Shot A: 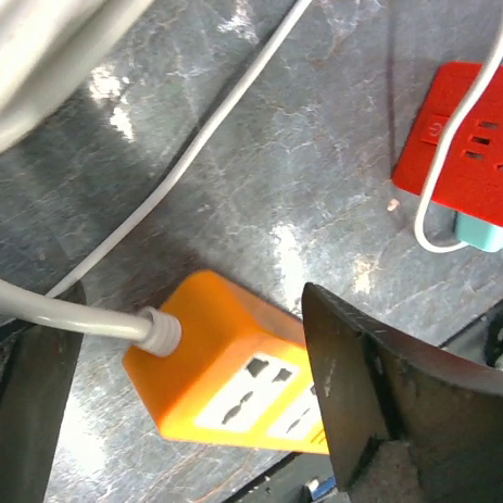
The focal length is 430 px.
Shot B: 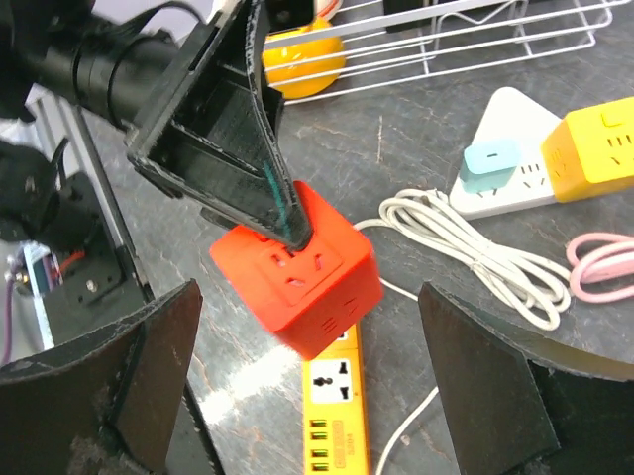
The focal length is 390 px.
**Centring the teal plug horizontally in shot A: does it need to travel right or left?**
Left

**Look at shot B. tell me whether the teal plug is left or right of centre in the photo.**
Right

